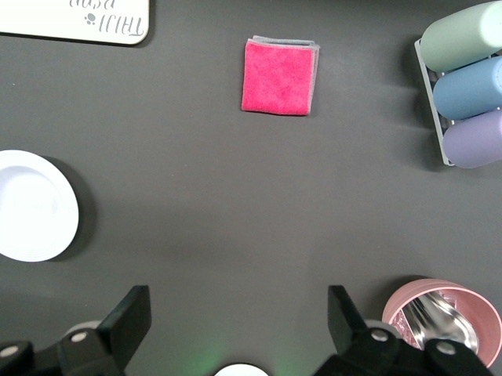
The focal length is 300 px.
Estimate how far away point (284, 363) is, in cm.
63.6
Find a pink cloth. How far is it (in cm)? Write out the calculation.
Location: (280, 77)
Edge pixels: (276, 114), (283, 39)
Apparent size = √((283 - 276)² + (114 - 39)²) = 75 px
Real size ≈ 12.5 cm
Depth = focal length · real size / apparent size = 300 · 12.5 / 75 = 50.0 cm
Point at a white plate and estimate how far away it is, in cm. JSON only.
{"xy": [32, 206], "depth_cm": 60.4}
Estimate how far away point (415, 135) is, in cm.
53.5
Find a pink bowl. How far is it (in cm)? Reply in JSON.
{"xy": [443, 321], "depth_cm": 57.3}
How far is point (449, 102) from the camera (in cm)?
46.5
